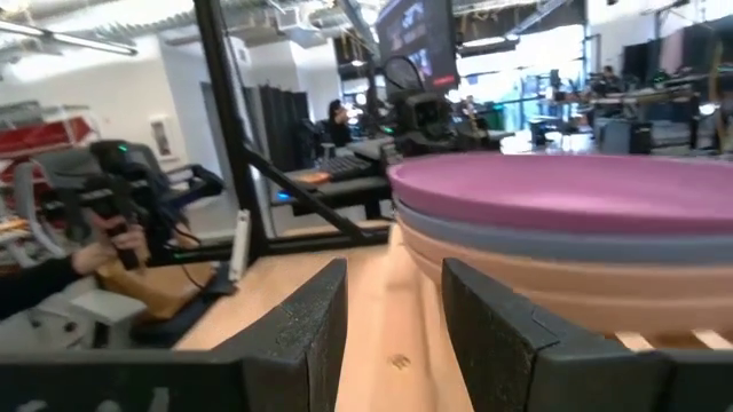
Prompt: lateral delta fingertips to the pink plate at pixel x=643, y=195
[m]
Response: right 0.168 m

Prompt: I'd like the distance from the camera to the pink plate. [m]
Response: 0.236 m

